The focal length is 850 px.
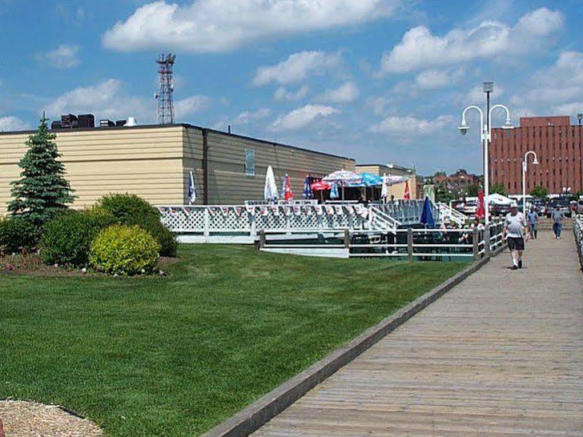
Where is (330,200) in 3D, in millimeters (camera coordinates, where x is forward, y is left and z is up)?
(47358, -2169, 1006)

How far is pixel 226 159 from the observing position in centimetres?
3919

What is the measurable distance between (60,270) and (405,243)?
1593cm

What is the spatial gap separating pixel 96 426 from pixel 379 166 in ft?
195

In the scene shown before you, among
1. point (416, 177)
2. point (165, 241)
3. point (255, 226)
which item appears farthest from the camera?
point (416, 177)

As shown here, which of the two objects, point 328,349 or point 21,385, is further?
point 328,349

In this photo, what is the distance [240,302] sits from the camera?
1455 centimetres

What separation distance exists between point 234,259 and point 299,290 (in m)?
6.31

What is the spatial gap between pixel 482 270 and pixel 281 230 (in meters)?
8.50

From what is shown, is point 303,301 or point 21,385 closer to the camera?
point 21,385

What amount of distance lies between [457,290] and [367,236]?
12207 millimetres

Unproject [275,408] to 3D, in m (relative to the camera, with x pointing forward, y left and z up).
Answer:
(7.71, 0.15, -1.72)

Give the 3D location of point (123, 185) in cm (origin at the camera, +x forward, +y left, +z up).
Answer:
(3669, 722, 143)

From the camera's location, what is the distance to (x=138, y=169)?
1427 inches

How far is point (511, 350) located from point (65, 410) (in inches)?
246

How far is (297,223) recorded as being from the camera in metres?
31.3

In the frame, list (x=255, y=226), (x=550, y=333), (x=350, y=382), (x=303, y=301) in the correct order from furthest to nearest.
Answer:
1. (x=255, y=226)
2. (x=303, y=301)
3. (x=550, y=333)
4. (x=350, y=382)

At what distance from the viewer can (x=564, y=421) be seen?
7.50 metres

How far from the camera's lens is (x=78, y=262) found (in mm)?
18445

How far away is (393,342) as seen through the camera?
12.0 metres

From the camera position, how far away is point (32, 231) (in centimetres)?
2044

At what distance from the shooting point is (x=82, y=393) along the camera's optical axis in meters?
7.73

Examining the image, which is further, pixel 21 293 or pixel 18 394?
pixel 21 293
